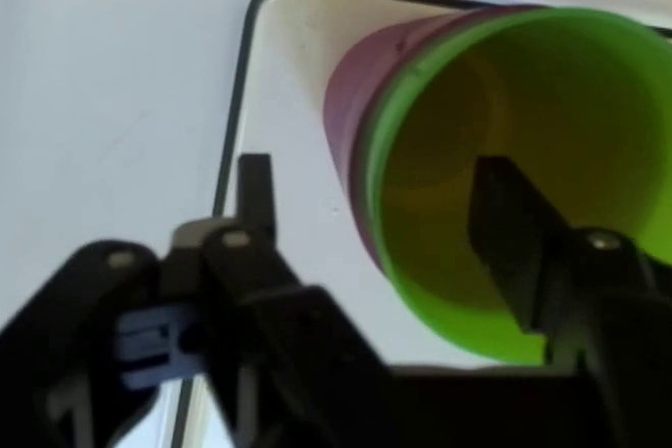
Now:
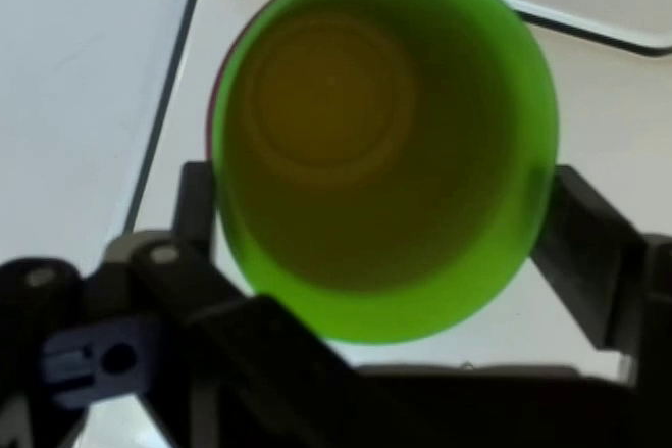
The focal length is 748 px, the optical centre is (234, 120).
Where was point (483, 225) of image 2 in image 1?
moved
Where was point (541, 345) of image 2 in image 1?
hidden
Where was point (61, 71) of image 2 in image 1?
[105, 159]
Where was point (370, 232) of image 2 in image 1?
hidden
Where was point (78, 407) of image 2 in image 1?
on the gripper
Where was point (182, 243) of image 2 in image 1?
on the gripper
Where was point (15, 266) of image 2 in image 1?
on the gripper
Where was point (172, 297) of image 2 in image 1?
on the gripper
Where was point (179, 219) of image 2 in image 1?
on the gripper
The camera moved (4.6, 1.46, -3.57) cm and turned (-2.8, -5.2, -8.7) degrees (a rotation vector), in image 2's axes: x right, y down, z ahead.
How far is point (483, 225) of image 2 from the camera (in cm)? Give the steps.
In image 1: it moved, so can't triangulate
Estimated depth ≈ 18.5 cm
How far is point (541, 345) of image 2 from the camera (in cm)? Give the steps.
In image 1: hidden, so can't triangulate
Estimated depth ≈ 31.6 cm
